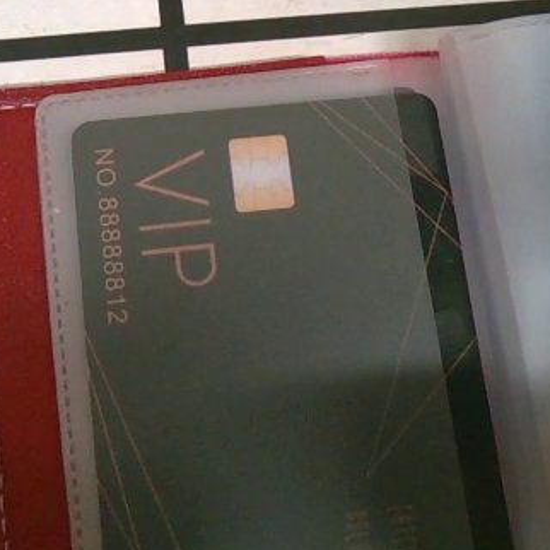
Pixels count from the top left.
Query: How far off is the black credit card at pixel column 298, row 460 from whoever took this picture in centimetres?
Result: Around 9.3 cm.
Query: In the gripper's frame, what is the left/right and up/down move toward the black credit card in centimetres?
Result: Go 0.0 cm to the right and 0.3 cm up.
